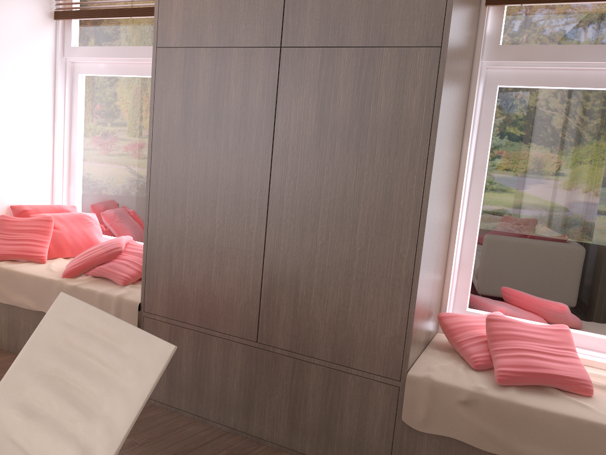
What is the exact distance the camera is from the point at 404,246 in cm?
208

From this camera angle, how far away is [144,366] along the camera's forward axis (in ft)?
5.23

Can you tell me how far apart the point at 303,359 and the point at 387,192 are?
83 cm

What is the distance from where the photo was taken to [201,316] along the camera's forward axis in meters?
2.55

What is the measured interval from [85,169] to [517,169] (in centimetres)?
289

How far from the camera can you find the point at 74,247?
3.46 m

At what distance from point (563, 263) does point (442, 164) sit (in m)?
0.84

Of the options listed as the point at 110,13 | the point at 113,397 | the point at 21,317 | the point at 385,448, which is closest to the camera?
the point at 113,397

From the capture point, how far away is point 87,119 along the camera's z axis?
3.74m

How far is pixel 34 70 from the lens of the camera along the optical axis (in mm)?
3517

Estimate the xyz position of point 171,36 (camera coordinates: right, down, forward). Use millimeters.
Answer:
(-619, -901, 2477)

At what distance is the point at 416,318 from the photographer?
2.14m

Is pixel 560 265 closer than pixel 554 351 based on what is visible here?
No

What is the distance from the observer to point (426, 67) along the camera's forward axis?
1981 millimetres

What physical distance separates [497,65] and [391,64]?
74 cm

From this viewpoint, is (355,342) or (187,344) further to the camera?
(187,344)

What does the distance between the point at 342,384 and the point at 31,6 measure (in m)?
3.11

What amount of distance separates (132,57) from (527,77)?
7.85 ft

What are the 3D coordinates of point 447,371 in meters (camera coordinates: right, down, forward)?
(0.59, 0.59, 2.16)

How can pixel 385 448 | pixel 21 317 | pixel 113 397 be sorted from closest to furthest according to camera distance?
pixel 113 397 < pixel 385 448 < pixel 21 317

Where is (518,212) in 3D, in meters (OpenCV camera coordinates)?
(1.05, -0.07, 2.56)

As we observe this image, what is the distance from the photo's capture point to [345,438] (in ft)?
7.45

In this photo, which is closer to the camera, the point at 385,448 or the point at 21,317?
the point at 385,448
